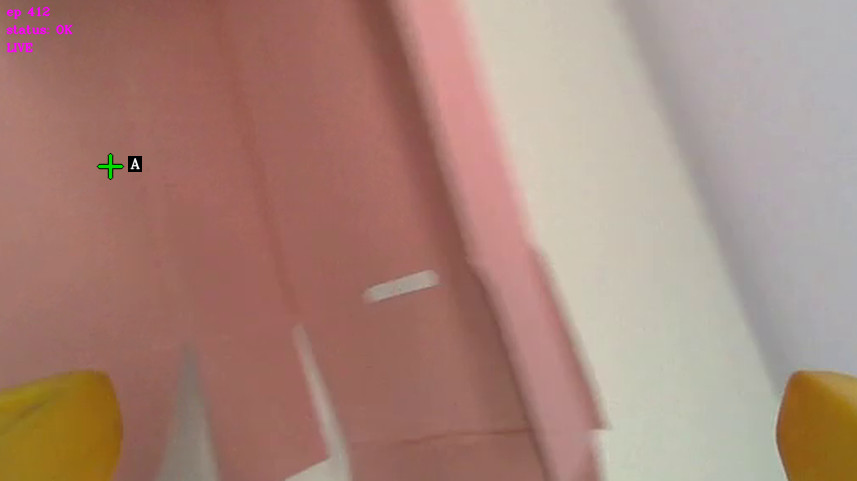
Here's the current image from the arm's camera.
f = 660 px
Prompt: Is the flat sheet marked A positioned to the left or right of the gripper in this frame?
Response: left

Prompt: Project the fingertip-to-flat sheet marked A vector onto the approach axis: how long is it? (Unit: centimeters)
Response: 12.1 cm

